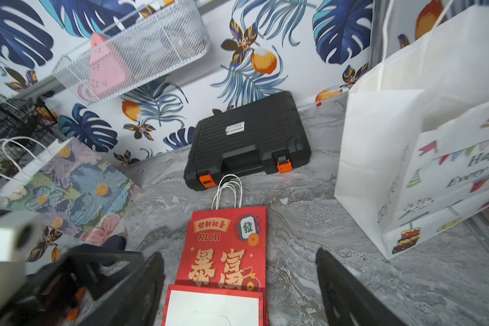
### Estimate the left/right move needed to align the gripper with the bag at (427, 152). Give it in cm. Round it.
Looks like 18 cm right.

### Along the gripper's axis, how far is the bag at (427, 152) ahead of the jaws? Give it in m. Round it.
0.10 m along the approach axis.

